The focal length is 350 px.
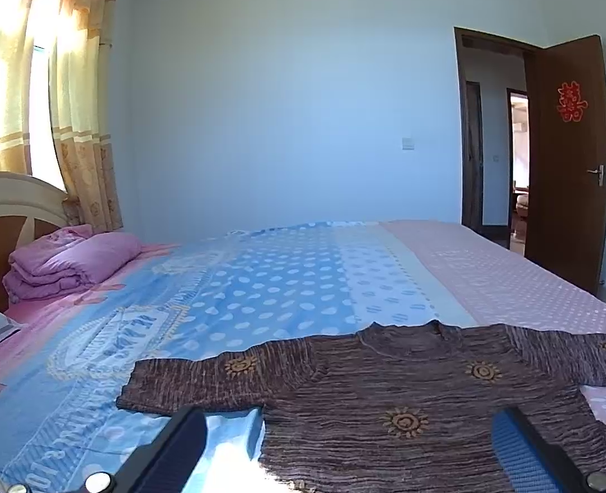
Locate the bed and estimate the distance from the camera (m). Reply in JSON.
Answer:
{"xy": [257, 288], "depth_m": 0.855}

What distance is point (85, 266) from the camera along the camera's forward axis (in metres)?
1.07

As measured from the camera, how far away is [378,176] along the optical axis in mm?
2446

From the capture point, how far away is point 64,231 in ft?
4.33

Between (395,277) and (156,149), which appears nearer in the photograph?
(395,277)

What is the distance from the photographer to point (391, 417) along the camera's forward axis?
350 millimetres

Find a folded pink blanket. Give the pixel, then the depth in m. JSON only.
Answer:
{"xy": [72, 265], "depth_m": 1.048}

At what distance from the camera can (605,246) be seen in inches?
69.21

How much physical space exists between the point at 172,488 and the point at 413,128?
8.610 ft

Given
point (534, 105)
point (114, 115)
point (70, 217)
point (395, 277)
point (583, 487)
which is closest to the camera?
point (583, 487)

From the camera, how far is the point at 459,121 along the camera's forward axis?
233.6 cm

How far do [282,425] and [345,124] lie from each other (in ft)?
7.64

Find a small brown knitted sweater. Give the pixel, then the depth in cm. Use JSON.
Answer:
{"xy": [402, 433], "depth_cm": 32.2}

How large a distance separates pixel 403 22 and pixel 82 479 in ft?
9.71

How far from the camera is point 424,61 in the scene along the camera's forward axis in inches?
88.73

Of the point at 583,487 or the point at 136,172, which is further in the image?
the point at 136,172

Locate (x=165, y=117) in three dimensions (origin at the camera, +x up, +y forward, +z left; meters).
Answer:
(1.034, 2.399, 1.073)

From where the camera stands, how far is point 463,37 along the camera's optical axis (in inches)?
86.75

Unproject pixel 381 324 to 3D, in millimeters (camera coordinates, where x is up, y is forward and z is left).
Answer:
(-140, 596, -141)

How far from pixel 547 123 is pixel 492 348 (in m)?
2.72
